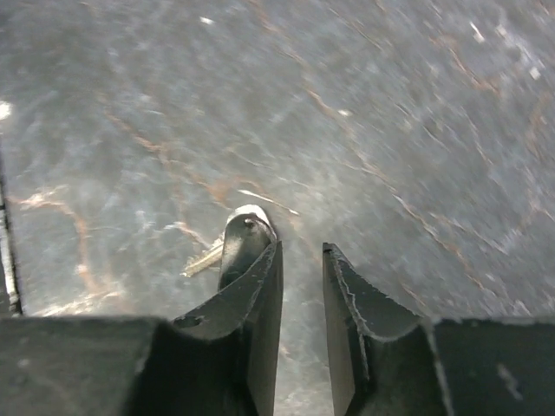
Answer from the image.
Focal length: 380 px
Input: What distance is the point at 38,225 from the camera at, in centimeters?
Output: 23.4 cm
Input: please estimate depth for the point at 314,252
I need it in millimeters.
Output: 180 mm
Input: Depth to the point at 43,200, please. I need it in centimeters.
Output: 23.7 cm
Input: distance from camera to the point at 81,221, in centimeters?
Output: 22.5 cm
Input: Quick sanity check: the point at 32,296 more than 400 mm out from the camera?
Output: no
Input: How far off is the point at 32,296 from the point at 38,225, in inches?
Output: 1.6 in
